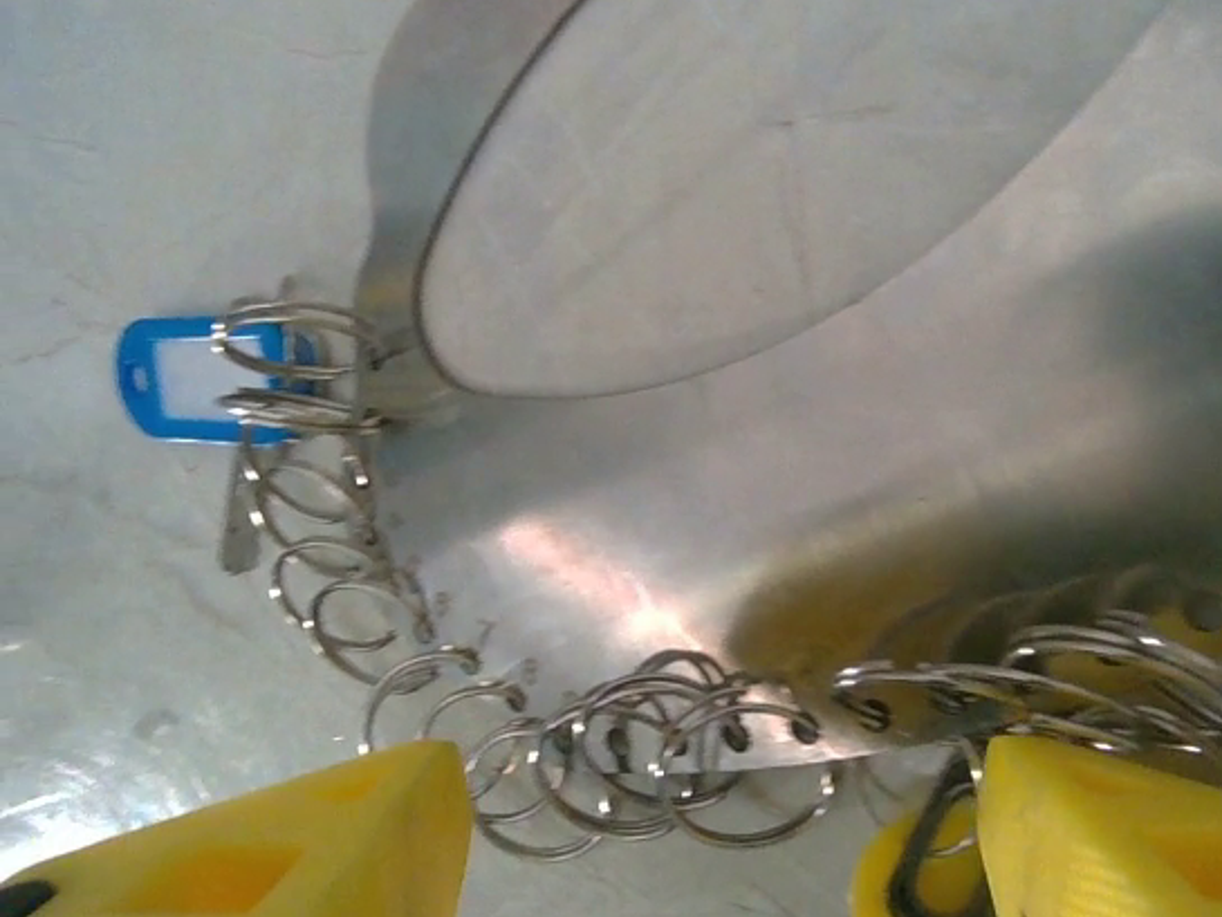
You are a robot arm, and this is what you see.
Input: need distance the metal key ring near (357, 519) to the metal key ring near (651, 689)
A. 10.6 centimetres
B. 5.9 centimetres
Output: B
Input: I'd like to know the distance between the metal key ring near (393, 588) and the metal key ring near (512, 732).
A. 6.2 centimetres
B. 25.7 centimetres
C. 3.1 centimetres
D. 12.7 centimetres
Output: C
